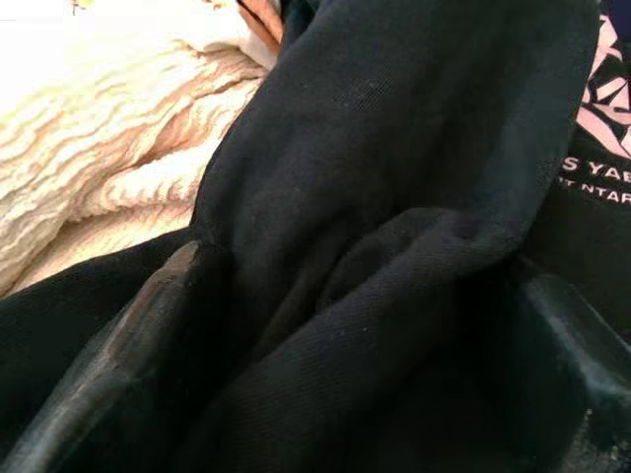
Operator: How far apart, point to point, are the spot at pixel (382, 140) and the spot at pixel (621, 286) in inches? Digits only.
Robot: 2.5
Operator: Looking at this photo, what's the depth of the spot at pixel (621, 286) in inches? Digits only.
Robot: 3.5
Operator: What depth would a depth sensor at the camera report for the spot at pixel (530, 145) in inches? Digits only.
Robot: 3.3
